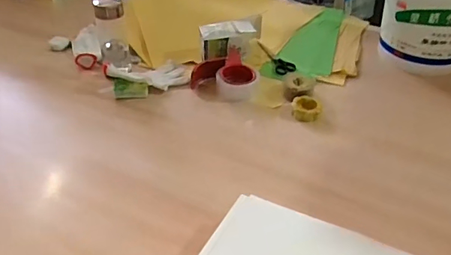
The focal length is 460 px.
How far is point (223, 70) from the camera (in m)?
1.034
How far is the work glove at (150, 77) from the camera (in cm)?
107.1
